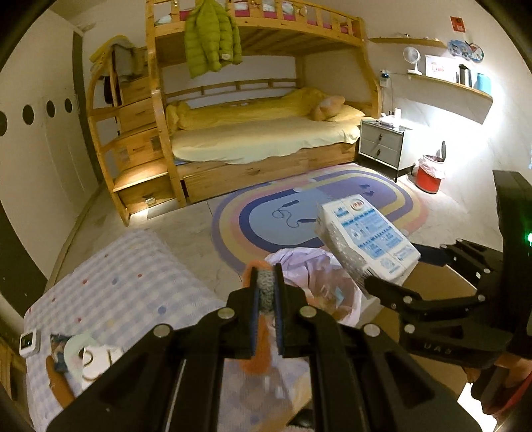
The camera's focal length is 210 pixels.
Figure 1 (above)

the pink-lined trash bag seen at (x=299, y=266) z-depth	0.55 metres
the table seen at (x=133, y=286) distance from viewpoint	0.28 metres
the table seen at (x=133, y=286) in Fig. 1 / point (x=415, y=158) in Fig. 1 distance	1.97 metres
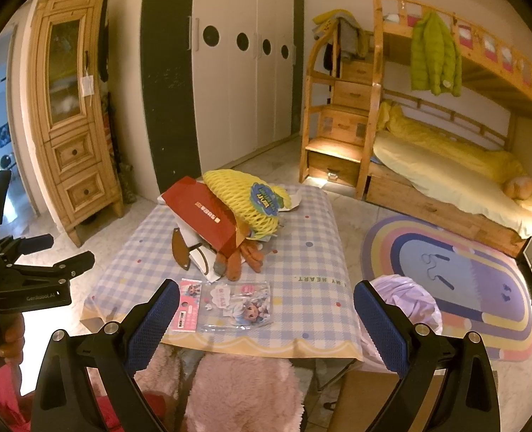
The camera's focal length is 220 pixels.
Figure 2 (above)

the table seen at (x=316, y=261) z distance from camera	0.38 metres
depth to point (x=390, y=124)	1.69 metres
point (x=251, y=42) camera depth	1.40 metres
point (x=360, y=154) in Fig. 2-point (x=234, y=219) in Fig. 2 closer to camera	point (x=234, y=219) in Fig. 2
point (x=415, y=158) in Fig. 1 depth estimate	1.35 metres
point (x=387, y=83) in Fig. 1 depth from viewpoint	1.31 metres
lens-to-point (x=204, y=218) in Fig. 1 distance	1.17 metres
